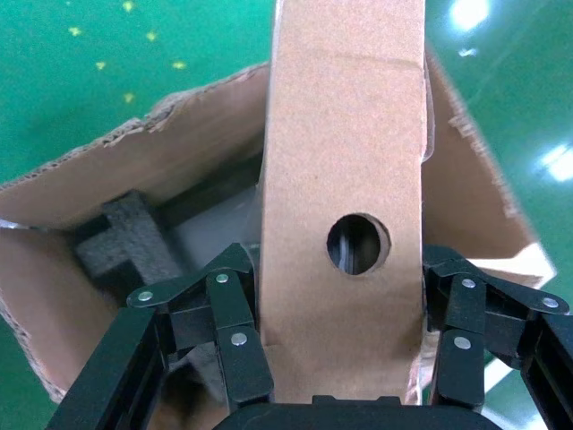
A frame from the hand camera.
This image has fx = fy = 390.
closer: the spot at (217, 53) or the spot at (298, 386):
the spot at (298, 386)
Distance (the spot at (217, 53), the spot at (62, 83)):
16.6 centimeters
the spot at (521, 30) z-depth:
47.4 centimeters
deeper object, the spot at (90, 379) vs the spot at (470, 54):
the spot at (470, 54)
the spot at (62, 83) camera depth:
42.9 centimeters
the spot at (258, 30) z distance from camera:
45.5 centimeters
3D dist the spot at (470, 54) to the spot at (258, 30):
26.0 centimeters
